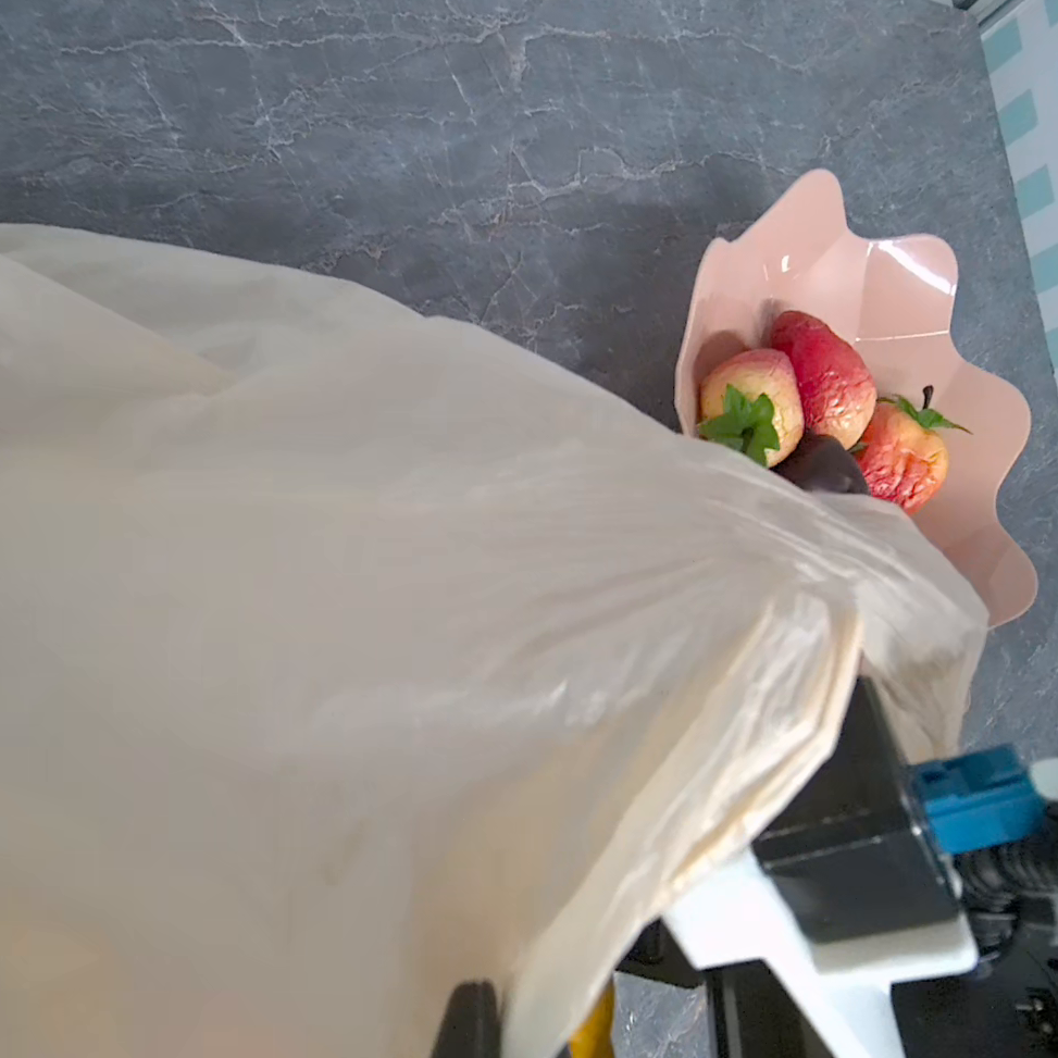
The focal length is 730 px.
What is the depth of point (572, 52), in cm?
38.3
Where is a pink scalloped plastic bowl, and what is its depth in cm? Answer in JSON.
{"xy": [876, 287], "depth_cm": 40.4}
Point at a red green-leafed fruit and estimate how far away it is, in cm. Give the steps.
Location: (833, 377)
Edge pixels: (799, 311), (856, 439)
Size in the image = √((856 - 799)² + (439 - 311)²) = 140 px
True size ≈ 6.7 cm
Depth = focal length × true size / size in the image = 730 × 6.7 / 140 = 34.9 cm
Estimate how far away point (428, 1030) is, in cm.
17.4
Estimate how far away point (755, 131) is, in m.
0.44
